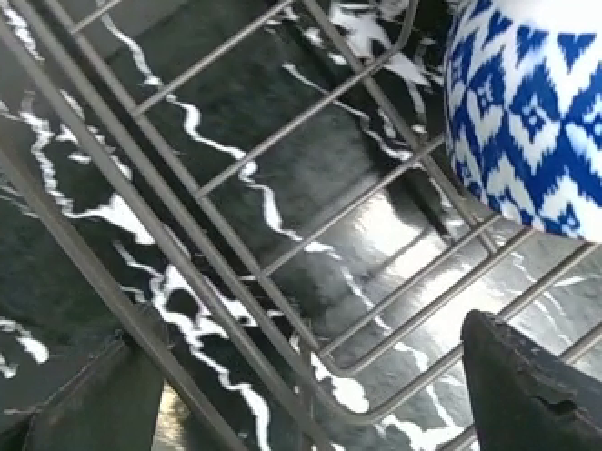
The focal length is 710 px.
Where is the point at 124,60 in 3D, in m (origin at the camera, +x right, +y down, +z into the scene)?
(-0.057, -0.053, 0.232)

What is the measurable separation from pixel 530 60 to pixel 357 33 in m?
0.109

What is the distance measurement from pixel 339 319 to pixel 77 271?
0.285ft

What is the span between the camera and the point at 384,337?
0.241 m

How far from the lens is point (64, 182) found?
230 millimetres

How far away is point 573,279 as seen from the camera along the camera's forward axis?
0.811 ft

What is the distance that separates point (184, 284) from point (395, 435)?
8.8 centimetres

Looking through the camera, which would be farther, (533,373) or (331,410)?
(331,410)

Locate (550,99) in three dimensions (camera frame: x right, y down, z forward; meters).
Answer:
(0.049, -0.025, 0.137)

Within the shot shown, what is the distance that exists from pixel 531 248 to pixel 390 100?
71 millimetres

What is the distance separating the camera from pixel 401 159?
241 mm

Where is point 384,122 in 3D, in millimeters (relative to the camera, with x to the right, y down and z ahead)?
(28, -35, 240)

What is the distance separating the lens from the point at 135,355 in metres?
0.121

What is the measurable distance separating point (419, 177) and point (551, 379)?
0.144 metres

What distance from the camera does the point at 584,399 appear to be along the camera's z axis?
9.4cm

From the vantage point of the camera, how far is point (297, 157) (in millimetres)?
238

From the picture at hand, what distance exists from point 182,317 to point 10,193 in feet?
0.222

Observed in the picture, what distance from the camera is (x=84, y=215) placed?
23.1cm

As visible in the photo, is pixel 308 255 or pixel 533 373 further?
pixel 308 255

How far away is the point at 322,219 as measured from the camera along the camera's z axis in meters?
0.239
